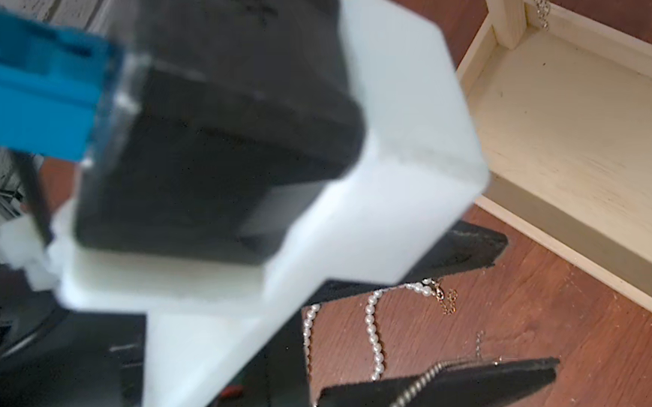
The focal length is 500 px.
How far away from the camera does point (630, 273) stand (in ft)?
1.12

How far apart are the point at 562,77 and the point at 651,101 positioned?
0.07 m

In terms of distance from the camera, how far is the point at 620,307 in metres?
0.35

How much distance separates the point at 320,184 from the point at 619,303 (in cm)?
35.9

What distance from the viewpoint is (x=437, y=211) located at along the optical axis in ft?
0.23

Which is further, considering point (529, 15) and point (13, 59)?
point (529, 15)

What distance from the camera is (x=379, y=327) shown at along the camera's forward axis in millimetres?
417

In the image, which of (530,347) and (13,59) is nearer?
(13,59)

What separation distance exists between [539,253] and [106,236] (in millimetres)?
359

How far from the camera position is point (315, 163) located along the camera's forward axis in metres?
0.07

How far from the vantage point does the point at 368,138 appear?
0.06 metres

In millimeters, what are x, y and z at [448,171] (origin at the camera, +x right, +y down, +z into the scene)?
(17, -4, 67)

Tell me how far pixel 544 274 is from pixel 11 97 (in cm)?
36.8

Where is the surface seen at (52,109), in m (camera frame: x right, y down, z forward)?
(-0.036, -0.012, 0.073)

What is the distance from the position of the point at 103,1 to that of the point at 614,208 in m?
0.62

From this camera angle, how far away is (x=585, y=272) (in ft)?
1.17

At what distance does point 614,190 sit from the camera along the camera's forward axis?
0.35 meters

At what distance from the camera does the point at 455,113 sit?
0.237ft

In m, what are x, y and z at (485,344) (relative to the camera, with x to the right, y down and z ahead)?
(0.124, 0.101, 0.381)
